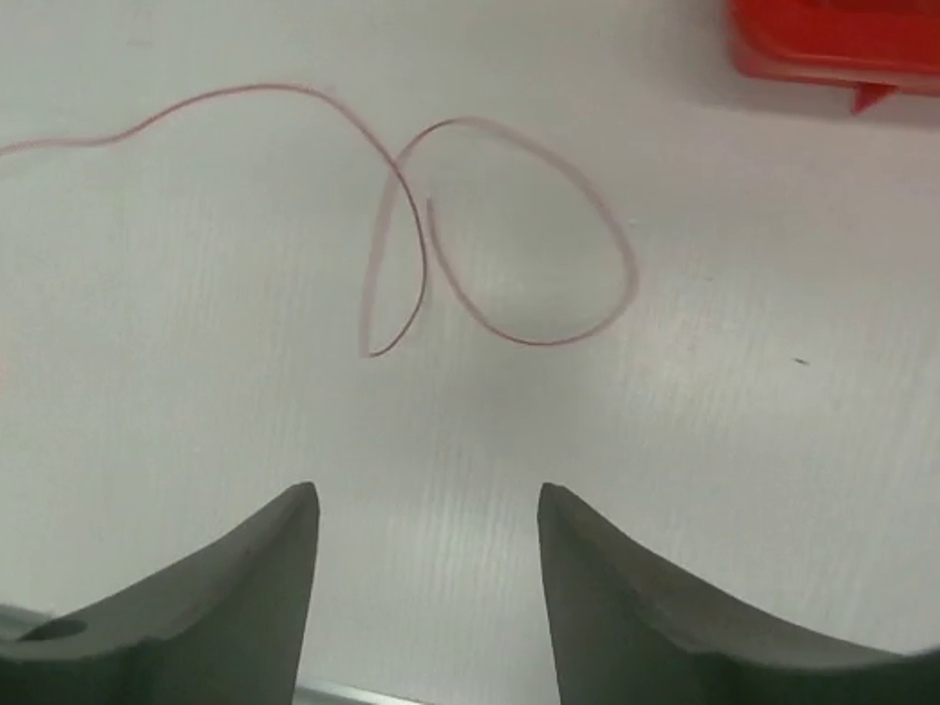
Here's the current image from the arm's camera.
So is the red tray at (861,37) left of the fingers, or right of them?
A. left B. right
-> B.
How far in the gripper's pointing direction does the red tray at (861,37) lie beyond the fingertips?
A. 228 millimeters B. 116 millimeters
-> B.
